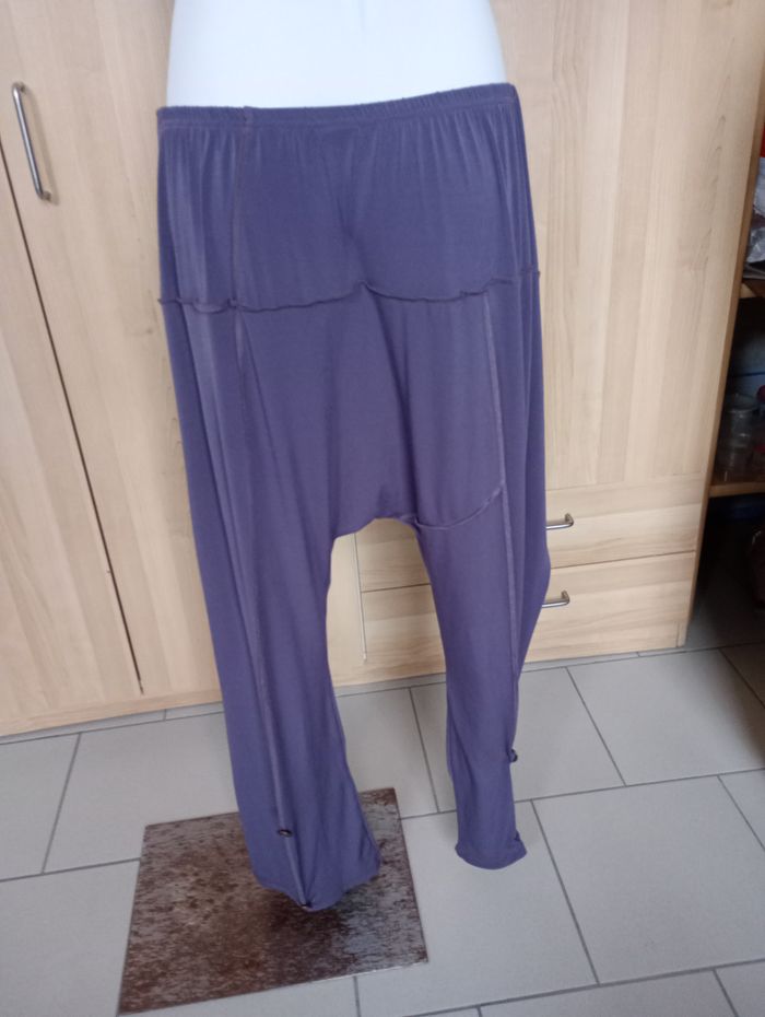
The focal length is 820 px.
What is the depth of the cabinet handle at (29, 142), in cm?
105.7
